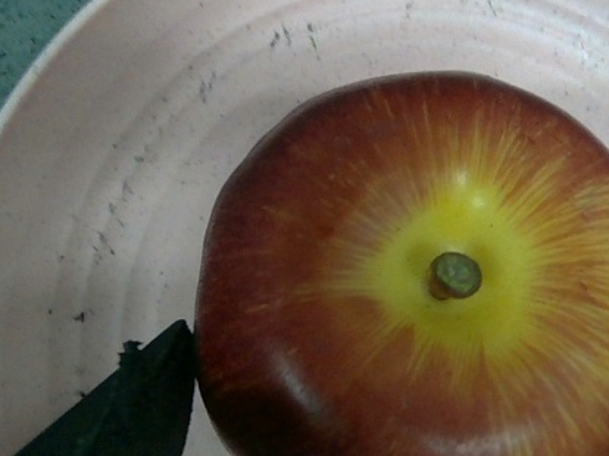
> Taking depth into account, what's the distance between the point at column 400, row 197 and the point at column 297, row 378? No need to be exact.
1 inch
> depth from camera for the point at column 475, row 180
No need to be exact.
3 inches
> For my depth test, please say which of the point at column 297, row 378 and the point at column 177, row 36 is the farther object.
The point at column 177, row 36
